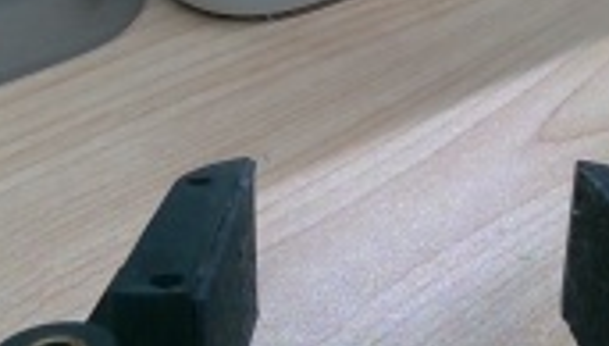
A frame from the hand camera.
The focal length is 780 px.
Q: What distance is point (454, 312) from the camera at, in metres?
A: 0.142 metres
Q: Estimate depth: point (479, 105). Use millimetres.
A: 178 millimetres
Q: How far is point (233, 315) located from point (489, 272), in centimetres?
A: 7.6 centimetres
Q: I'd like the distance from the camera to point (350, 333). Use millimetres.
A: 139 millimetres
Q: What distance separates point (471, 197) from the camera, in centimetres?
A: 16.0 centimetres
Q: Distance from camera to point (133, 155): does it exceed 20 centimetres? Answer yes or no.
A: No
